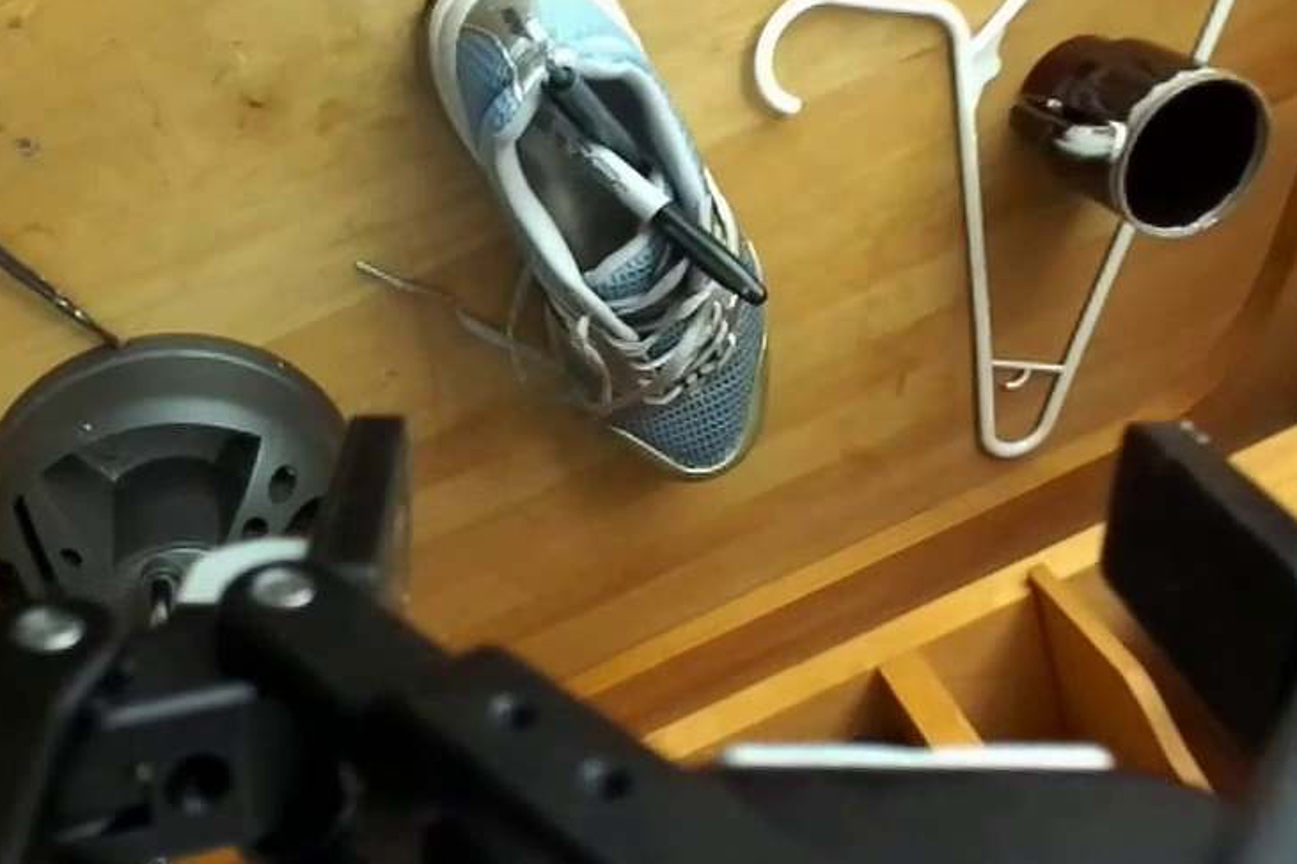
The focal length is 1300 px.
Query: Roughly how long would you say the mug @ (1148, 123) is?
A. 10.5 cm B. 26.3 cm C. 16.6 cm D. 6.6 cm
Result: A
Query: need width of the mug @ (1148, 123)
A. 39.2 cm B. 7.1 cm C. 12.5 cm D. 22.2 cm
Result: B
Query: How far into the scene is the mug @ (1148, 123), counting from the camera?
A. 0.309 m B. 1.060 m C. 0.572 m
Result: C
